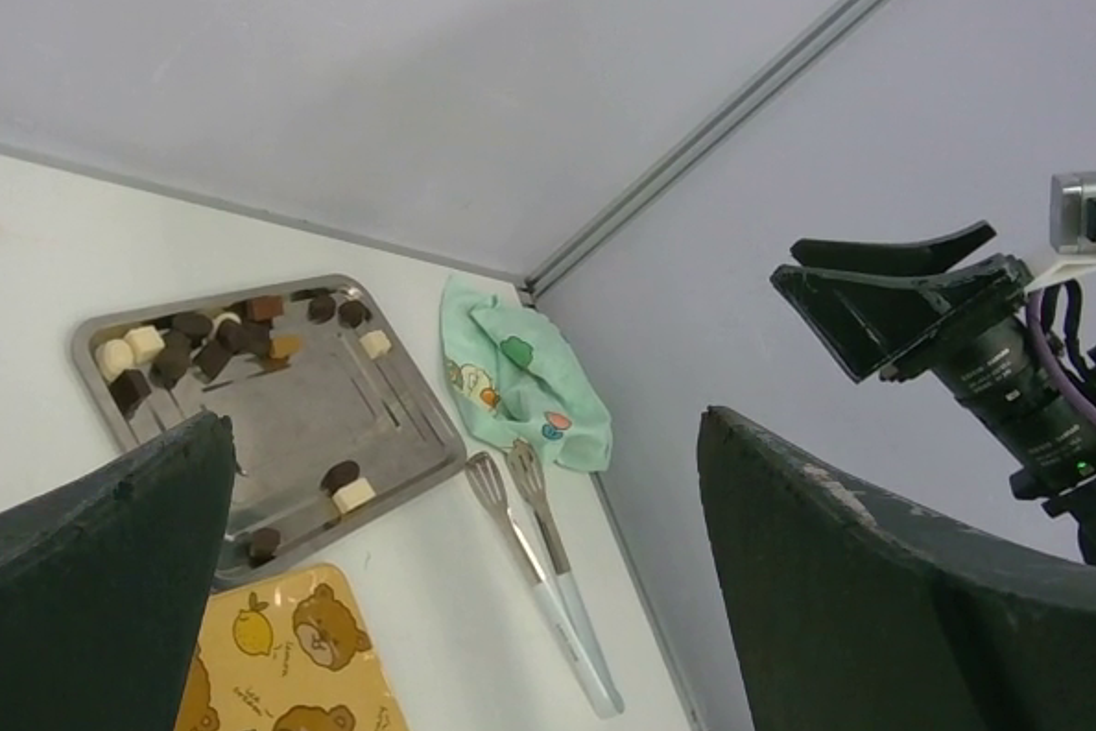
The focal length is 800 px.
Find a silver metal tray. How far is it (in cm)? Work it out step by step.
Position in the image: (344, 407)
Opposite edges: (208, 298), (342, 536)
Size in the image = √((342 - 208)² + (536 - 298)²) = 273 px
Actual size ≈ 25.5 cm
Distance from the camera = focal length · actual size / size in the image = 800 · 25.5 / 273 = 74.7 cm
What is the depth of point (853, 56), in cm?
92.4
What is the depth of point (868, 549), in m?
0.085
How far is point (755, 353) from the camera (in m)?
0.958
